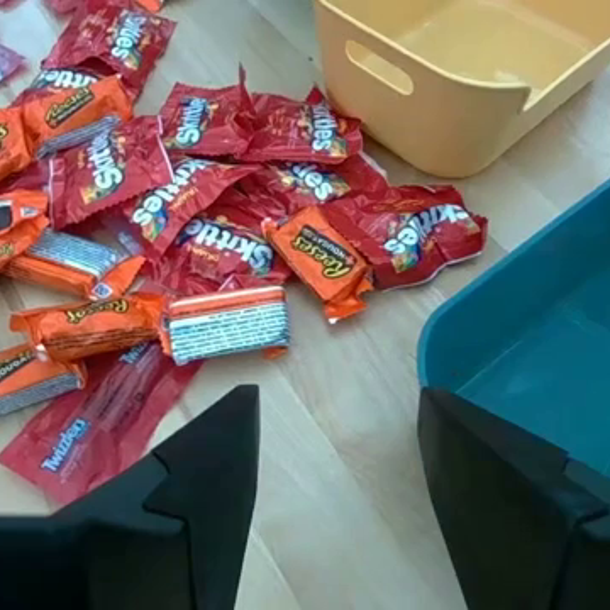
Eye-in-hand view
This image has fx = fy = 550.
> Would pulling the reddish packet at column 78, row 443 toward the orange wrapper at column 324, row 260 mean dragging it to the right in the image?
yes
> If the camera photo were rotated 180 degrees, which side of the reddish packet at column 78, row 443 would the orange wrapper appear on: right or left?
left
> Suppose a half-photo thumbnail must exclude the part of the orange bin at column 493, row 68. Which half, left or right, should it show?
left
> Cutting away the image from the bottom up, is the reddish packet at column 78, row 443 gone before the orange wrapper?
yes
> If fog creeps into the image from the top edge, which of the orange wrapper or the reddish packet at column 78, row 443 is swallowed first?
the orange wrapper
